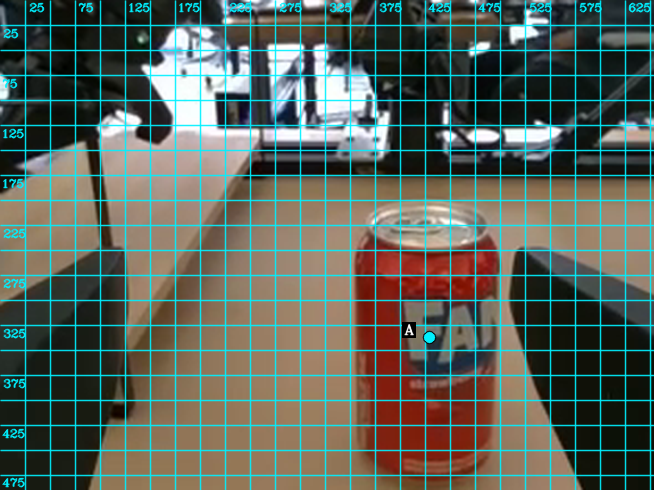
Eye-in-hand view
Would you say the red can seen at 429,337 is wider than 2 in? yes
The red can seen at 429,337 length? 5.1 in
